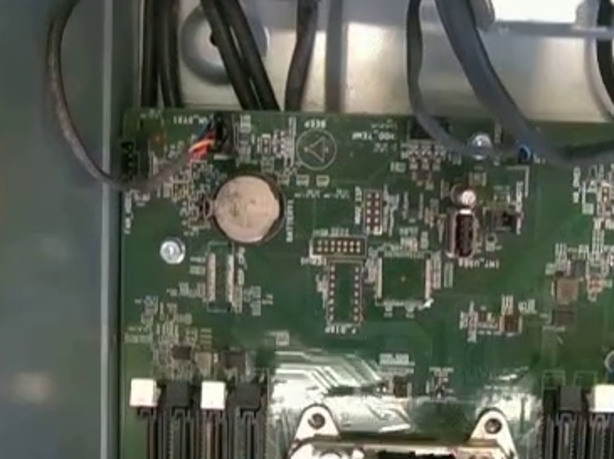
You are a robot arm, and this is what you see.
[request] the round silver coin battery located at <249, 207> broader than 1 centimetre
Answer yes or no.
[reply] Yes
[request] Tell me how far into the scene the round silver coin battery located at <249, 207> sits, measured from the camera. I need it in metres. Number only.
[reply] 0.203
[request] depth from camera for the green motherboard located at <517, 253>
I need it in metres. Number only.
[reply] 0.211
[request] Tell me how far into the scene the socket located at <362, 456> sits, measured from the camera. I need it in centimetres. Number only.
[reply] 20.7
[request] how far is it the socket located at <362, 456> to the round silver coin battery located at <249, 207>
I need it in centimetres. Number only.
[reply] 8.5
